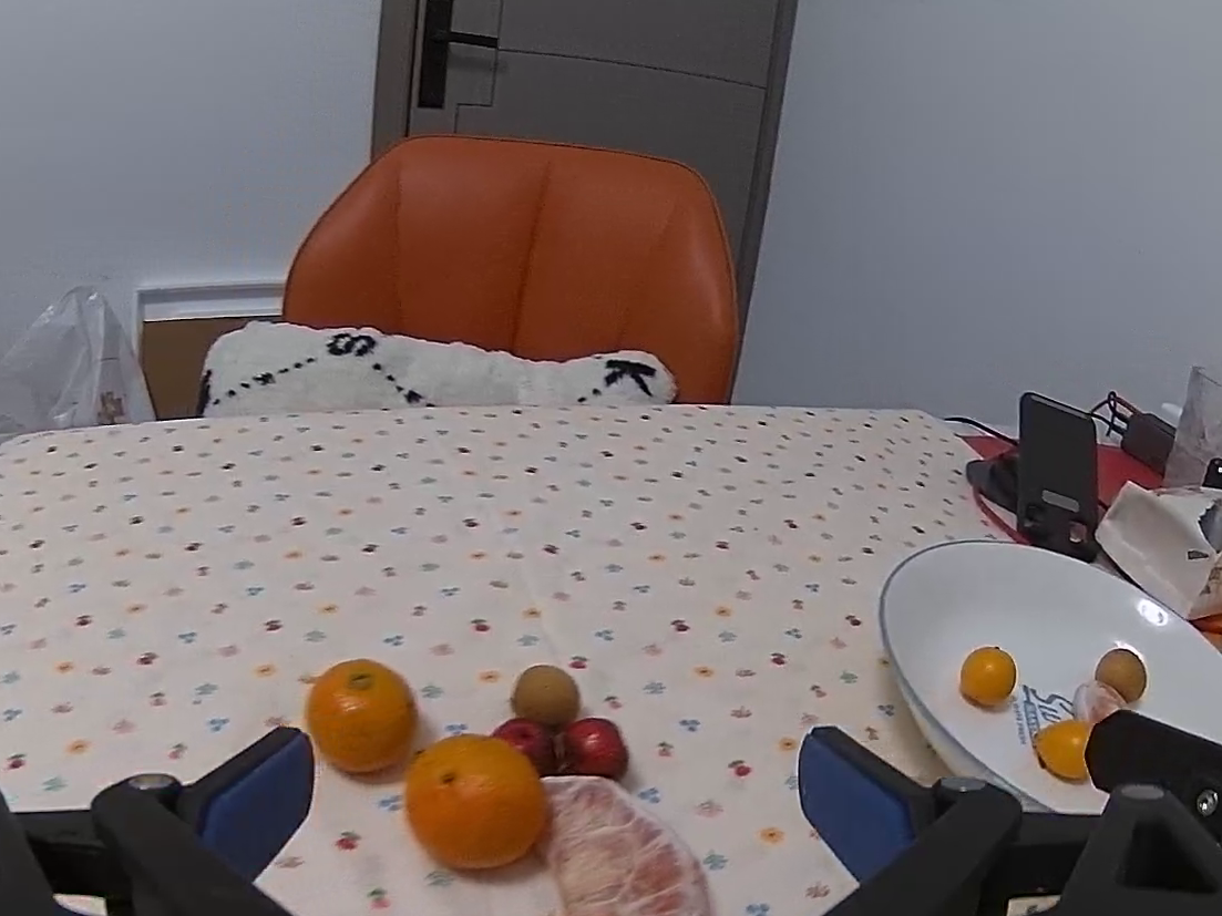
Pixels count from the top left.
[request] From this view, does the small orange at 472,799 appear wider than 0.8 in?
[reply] Yes.
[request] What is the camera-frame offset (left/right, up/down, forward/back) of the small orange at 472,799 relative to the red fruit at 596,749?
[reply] Left by 1.4 in / down by 0.2 in / back by 1.5 in.
